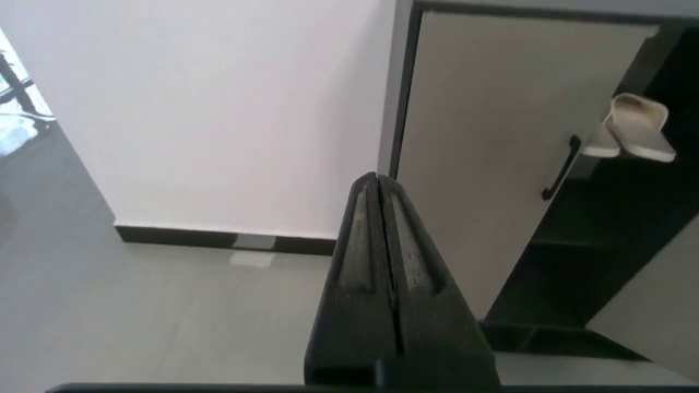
Give a pixel on the grey door, and its distance along the optical axis in cm.
x=493, y=142, 35 cm
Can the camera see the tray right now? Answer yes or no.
no
